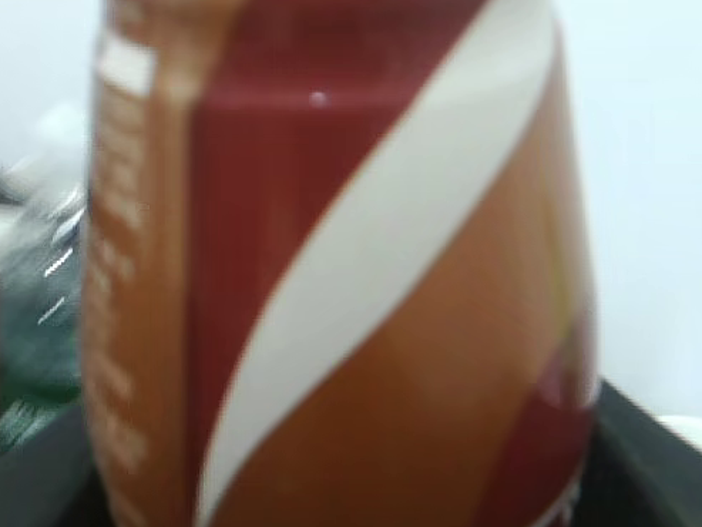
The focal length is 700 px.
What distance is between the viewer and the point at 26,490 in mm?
71

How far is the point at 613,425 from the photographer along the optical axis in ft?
0.267

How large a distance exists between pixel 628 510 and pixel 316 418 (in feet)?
0.122

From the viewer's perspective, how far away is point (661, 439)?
79 millimetres

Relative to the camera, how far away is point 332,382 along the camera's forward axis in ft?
0.196

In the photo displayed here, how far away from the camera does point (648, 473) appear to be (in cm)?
7.3

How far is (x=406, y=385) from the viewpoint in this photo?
61 millimetres

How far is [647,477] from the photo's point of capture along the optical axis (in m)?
0.072

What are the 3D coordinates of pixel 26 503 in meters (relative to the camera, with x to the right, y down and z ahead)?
(-0.031, 0.023, 0.069)

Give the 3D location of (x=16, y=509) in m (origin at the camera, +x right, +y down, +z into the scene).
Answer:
(-0.032, 0.023, 0.068)

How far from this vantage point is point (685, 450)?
7.7 cm

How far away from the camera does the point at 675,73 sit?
14.44 inches

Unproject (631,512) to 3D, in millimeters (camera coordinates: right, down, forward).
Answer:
(29, 26, 74)
